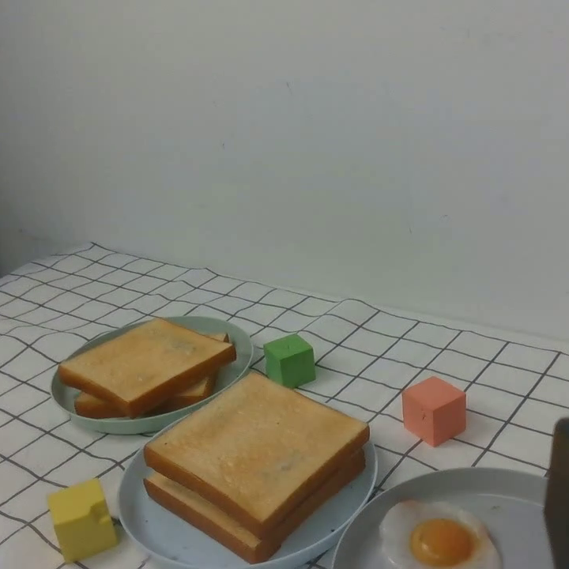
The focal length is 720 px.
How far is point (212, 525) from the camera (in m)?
0.484
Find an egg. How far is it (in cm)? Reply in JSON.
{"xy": [435, 536], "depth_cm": 45.5}
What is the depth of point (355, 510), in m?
0.498
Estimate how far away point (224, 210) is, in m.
0.872
